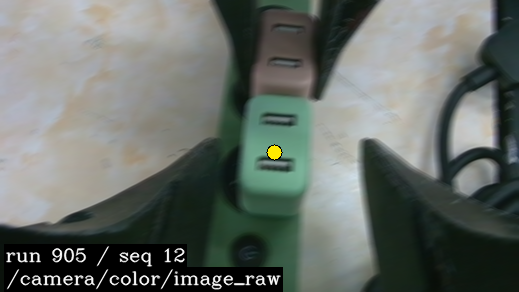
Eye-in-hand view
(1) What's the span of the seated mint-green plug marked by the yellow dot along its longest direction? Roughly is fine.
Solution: Somewhere around 47 mm.
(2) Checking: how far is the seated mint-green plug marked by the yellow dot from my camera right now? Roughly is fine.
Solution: I'd estimate 133 mm.
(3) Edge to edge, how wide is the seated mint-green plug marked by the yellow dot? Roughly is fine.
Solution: 25 mm, roughly.
